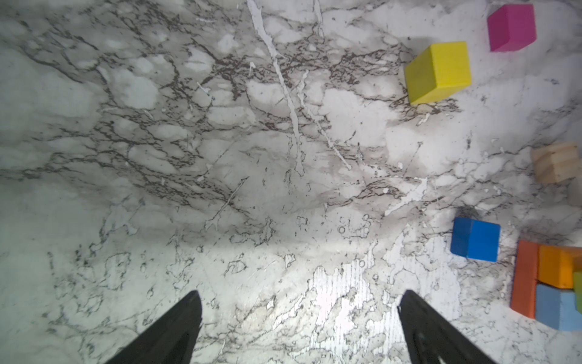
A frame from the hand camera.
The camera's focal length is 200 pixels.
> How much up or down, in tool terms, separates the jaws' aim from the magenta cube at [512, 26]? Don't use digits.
Twelve centimetres up.
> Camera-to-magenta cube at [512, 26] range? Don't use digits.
Seventeen centimetres.
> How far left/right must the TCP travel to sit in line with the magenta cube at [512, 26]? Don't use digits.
Eighteen centimetres right.
